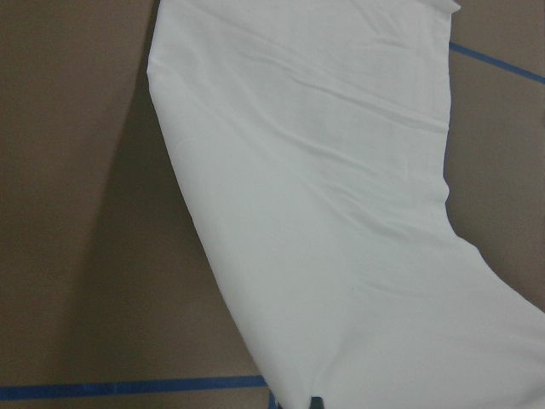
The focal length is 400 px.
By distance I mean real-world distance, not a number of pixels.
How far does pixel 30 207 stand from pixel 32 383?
13.0 cm

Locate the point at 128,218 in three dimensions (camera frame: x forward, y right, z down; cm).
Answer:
(32.9, -12.0, 1.0)

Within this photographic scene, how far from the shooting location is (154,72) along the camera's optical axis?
1.141 ft

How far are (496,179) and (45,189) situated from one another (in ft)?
1.67

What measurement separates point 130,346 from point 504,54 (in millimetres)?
582

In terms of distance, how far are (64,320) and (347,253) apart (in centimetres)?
25.5

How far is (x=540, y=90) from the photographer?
0.56 meters

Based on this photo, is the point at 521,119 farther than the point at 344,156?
Yes

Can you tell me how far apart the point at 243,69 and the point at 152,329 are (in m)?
0.25

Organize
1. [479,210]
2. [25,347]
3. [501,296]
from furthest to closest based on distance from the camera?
1. [479,210]
2. [501,296]
3. [25,347]

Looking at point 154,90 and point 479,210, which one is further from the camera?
point 479,210

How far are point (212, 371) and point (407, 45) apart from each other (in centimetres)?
41.6

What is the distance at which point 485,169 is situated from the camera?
506 millimetres

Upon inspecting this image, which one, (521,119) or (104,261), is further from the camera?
(521,119)

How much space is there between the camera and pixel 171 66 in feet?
1.16

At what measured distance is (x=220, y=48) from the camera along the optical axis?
377mm

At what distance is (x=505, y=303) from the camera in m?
0.46

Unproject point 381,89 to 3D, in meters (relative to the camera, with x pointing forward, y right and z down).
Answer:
(0.449, 0.123, -0.132)

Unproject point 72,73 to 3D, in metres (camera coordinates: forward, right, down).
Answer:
(0.325, -0.164, -0.109)

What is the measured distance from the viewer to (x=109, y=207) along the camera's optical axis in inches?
12.83

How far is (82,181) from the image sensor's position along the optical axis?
0.32 metres

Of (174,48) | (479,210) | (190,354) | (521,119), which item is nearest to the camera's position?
(190,354)

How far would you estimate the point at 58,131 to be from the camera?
1.040 feet
